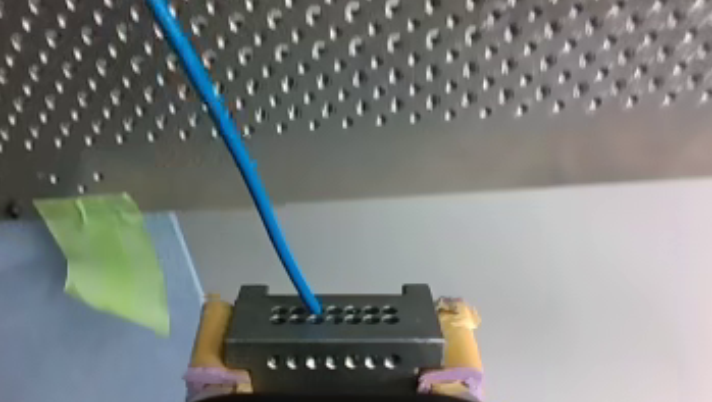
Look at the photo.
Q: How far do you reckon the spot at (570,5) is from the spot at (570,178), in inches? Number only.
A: 4.8
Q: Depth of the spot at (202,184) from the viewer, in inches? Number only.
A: 15.8
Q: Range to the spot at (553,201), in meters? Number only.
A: 0.418
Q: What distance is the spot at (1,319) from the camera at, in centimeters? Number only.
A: 50.5
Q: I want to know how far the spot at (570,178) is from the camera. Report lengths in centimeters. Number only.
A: 40.1
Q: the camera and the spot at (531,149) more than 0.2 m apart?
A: Yes
